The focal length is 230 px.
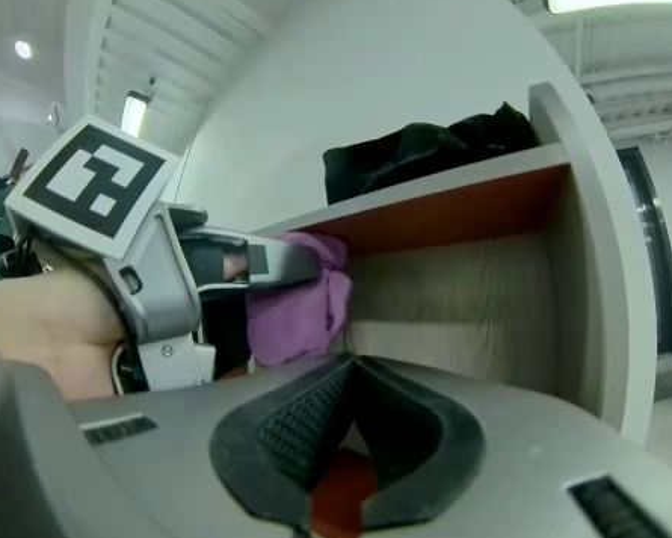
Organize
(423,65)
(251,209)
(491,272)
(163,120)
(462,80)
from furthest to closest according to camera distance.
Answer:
1. (163,120)
2. (251,209)
3. (423,65)
4. (462,80)
5. (491,272)

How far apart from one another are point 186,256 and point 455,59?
41.5cm

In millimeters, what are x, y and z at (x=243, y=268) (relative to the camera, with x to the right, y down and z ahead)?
(-56, 0, 133)

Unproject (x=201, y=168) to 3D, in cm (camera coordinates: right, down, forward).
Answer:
(-72.7, -51.4, 104.7)

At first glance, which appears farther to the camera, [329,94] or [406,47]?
[329,94]

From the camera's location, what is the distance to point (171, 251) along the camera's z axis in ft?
0.297

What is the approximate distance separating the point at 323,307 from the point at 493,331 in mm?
165

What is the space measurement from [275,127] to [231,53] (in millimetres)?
1650

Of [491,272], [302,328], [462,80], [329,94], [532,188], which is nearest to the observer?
[532,188]

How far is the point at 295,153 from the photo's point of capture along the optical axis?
45.1 centimetres

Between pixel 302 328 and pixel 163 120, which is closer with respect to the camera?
pixel 302 328

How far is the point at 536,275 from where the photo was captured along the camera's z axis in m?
0.168

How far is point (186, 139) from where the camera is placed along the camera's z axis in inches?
75.60

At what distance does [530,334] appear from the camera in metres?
0.167

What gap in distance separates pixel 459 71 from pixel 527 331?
347mm

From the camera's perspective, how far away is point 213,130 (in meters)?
1.093

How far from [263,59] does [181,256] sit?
1.309 meters

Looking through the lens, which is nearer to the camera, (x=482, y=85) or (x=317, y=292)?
(x=317, y=292)

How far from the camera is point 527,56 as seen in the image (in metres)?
0.157

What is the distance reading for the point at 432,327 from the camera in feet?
0.764

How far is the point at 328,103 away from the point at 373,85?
0.382 ft

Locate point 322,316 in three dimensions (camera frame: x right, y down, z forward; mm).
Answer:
(-11, 38, 182)

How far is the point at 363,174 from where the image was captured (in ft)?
0.713
